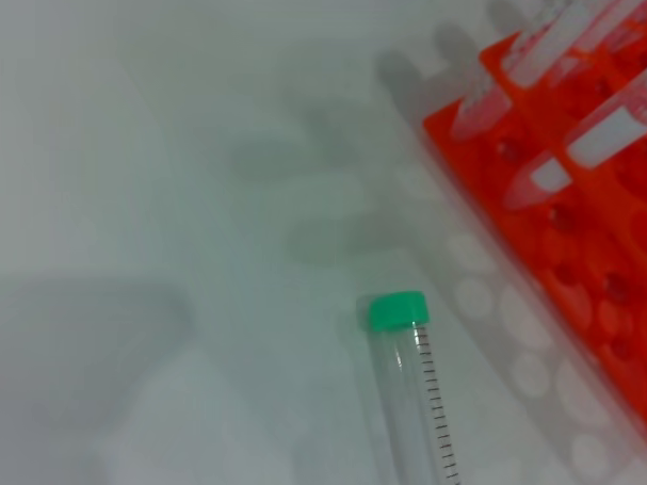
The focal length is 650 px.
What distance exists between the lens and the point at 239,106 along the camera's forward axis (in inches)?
9.76

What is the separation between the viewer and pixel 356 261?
0.241 meters

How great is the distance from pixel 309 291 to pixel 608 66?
0.497ft

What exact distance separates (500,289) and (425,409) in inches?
2.40

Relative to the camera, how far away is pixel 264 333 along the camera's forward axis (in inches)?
8.64

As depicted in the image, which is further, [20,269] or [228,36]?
[228,36]

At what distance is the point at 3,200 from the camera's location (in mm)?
208

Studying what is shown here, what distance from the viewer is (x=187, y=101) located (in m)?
0.241

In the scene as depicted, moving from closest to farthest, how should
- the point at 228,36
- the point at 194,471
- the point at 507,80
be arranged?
the point at 194,471 < the point at 507,80 < the point at 228,36

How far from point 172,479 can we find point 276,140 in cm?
12.5

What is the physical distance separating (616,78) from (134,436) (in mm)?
224

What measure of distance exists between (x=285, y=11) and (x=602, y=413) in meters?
0.204

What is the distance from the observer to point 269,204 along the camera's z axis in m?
0.237

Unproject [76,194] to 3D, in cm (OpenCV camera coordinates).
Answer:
(-8.2, -1.6, 21.6)

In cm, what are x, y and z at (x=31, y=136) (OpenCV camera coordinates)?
(-9.7, -3.5, 21.8)

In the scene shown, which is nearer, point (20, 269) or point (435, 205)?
point (20, 269)

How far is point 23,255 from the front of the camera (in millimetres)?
204

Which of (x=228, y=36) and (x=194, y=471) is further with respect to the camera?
(x=228, y=36)

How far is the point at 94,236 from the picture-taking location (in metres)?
0.212

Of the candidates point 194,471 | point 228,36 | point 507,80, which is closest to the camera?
point 194,471

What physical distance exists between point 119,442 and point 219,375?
3.5cm

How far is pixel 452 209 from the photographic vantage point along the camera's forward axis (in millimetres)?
264

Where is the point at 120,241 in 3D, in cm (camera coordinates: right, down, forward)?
(-6.7, 0.0, 21.5)
